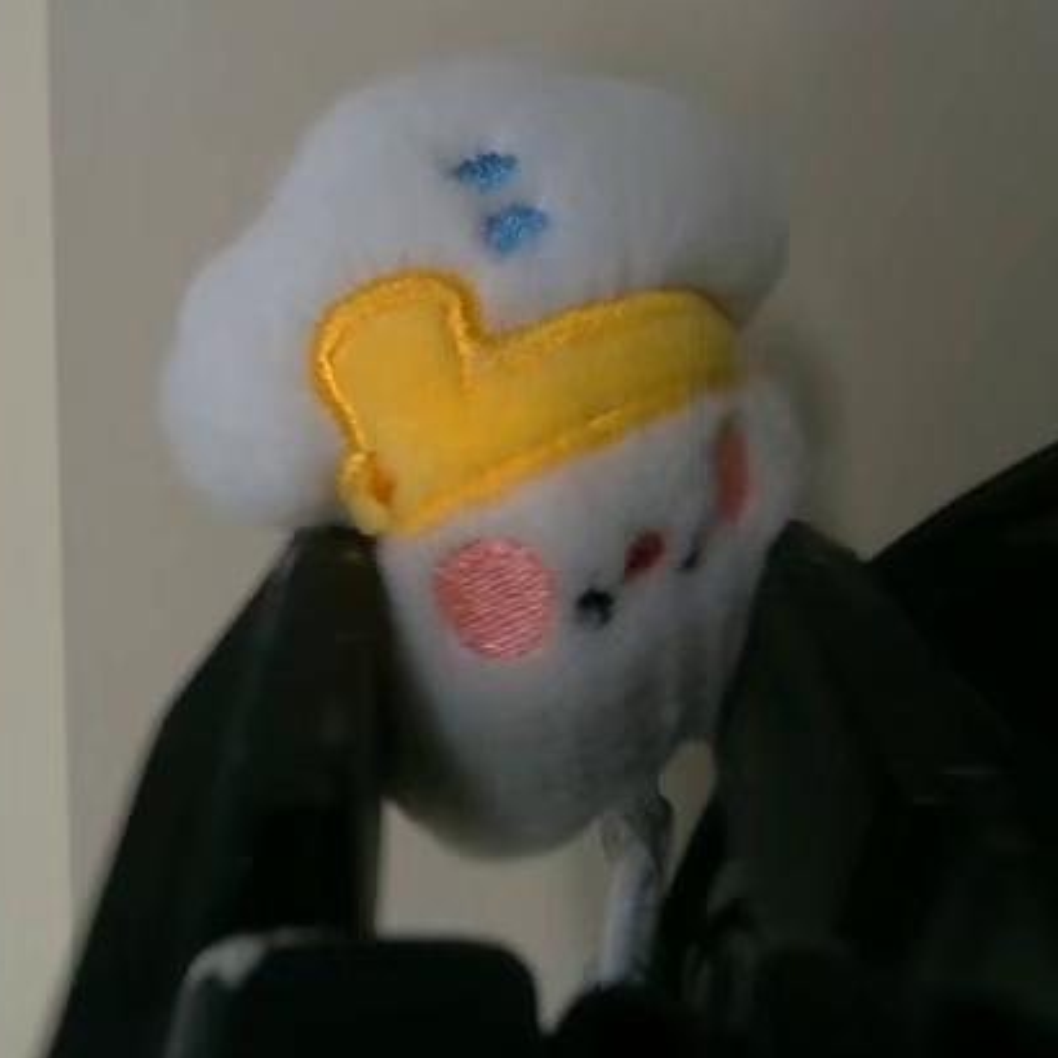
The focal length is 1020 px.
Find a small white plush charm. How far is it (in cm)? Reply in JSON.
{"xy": [501, 447], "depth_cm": 7.3}
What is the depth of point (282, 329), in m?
0.08
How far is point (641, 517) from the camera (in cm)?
7.4
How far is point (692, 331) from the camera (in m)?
0.08
